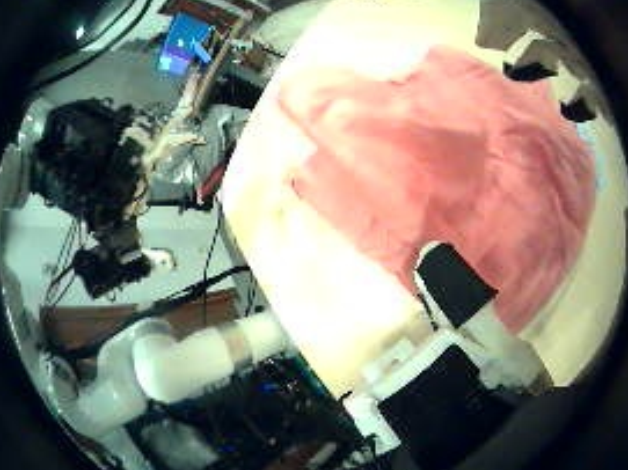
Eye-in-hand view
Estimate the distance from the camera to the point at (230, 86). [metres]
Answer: 1.30 m
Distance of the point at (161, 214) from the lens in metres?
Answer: 1.62 m
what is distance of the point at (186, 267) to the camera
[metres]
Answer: 1.49 m
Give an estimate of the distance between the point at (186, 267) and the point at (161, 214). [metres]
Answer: 0.78 m
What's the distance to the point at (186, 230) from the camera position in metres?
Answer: 1.81 m
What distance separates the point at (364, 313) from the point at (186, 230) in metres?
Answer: 2.25 m
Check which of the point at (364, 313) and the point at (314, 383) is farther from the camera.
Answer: The point at (314, 383)
